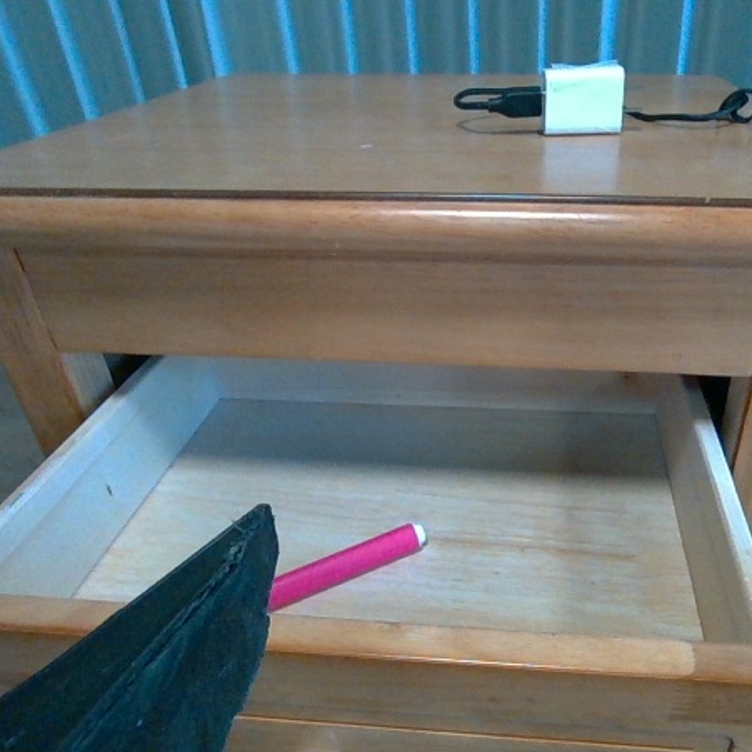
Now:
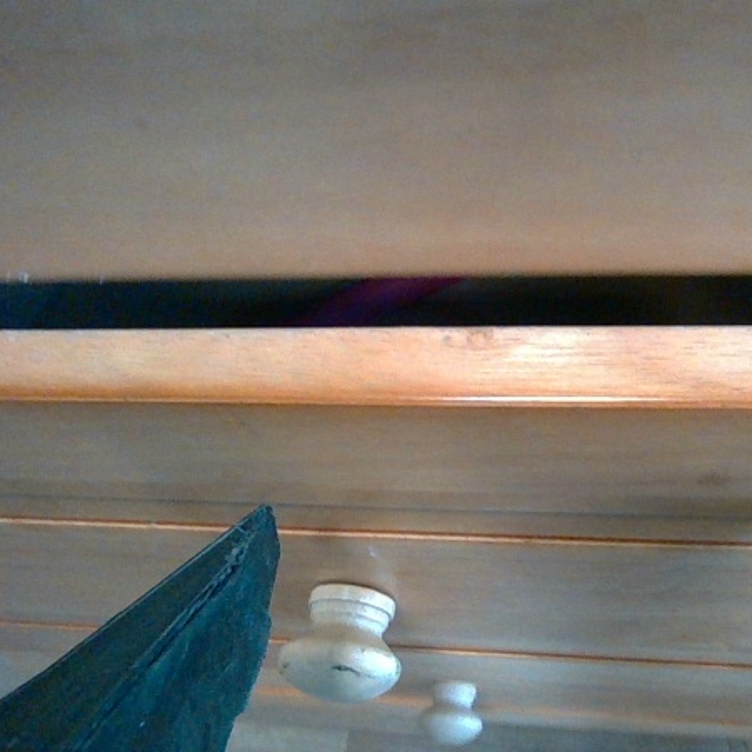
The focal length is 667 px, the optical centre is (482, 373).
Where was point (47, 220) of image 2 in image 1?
[346, 342]
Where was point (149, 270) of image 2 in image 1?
[369, 357]
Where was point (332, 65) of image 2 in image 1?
[432, 313]
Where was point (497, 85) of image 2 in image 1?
[466, 320]
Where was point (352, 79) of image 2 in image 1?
[436, 316]
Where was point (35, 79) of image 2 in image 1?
[365, 310]
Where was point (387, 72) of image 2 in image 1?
[444, 316]
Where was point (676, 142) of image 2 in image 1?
[504, 334]
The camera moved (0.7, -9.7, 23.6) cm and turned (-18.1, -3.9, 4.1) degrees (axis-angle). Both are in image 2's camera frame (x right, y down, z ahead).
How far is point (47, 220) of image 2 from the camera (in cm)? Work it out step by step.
In image 1: (346, 342)
Lens distortion: small
With the camera's turn undone = (346, 342) rotated by (18.1, 3.9, -4.1) degrees = (376, 131)
Parallax in x = 376 - 47 = 329 px
Pixels from centre = 376 - 482 = -106 px
Depth = (focal length · move right - pixels from centre · move ahead) / parallax = (667 · 0.7 - (-106) · 23.6) / 329 = (466.9 - (-2501.6)) / 329 = 2968.5 / 329 = 9.0 cm
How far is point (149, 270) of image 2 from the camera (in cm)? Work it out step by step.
In image 1: (369, 357)
Lens distortion: small
With the camera's turn undone = (369, 357) rotated by (18.1, 3.9, -4.1) degrees = (402, 146)
Parallax in x = 402 - 149 = 253 px
Pixels from centre = 402 - 482 = -80 px
Depth = (focal length · move right - pixels from centre · move ahead) / parallax = (667 · 0.7 - (-80) · 23.6) / 253 = (466.9 - (-1888)) / 253 = 2354.9 / 253 = 9.3 cm
